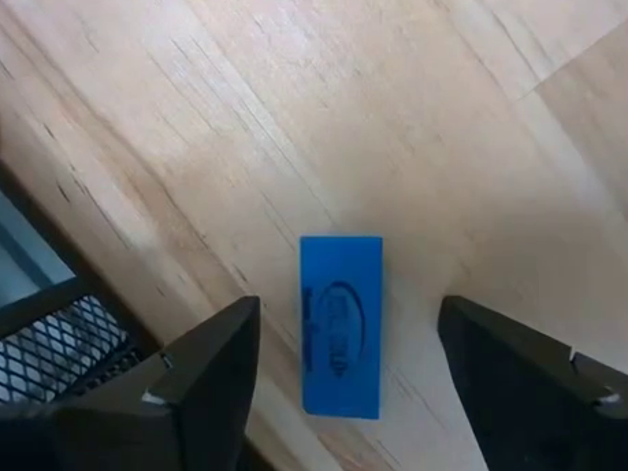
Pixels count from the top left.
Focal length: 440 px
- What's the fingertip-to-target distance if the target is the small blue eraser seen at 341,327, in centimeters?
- ~0.7 centimeters
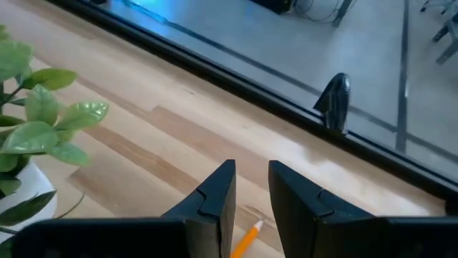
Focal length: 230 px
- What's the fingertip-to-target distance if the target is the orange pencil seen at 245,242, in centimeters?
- ~11.6 centimeters
